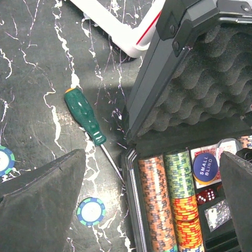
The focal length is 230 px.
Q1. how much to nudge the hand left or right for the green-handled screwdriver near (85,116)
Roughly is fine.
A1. Left by 94 millimetres

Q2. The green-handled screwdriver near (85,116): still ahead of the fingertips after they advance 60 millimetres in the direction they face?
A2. Yes

